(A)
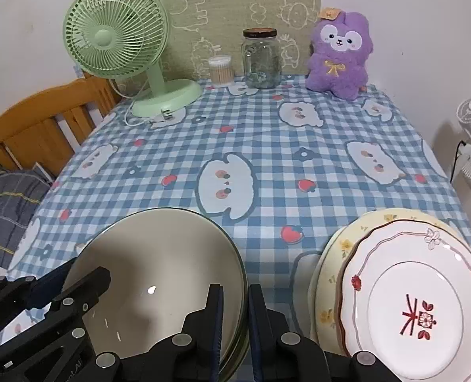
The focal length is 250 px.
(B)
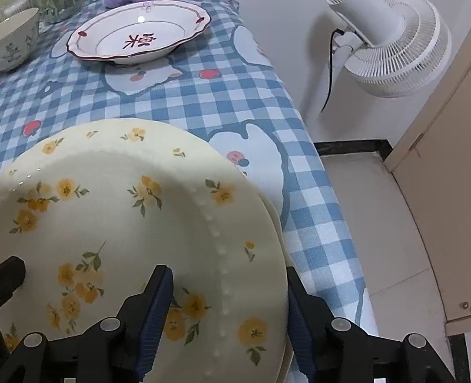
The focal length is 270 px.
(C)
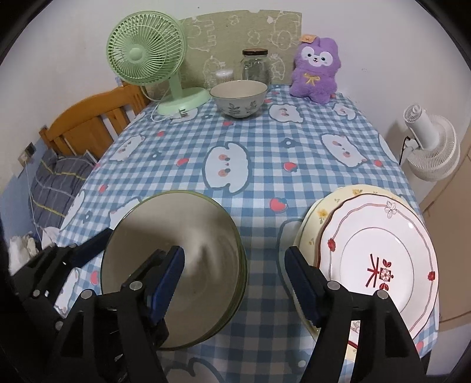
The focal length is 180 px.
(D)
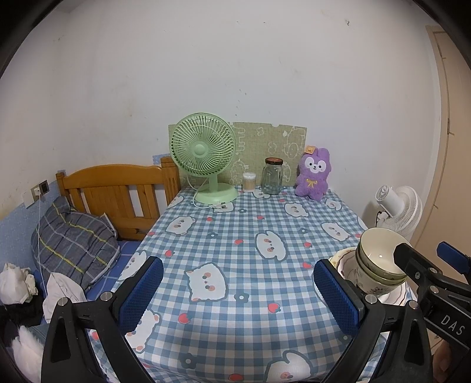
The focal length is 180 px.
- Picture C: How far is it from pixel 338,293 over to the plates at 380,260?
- 146mm
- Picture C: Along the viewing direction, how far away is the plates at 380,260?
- 148mm
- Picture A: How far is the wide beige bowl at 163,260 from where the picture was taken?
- 159mm
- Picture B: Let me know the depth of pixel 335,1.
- 394mm
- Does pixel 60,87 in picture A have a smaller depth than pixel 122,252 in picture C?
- no
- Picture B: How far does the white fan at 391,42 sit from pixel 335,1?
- 139mm
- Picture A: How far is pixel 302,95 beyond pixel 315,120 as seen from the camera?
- 78mm
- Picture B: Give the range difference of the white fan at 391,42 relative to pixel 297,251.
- 249mm
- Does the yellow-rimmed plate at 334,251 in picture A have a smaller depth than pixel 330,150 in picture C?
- yes
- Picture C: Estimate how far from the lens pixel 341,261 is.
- 149mm
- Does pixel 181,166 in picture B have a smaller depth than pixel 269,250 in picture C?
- yes
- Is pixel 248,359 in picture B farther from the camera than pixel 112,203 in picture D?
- no
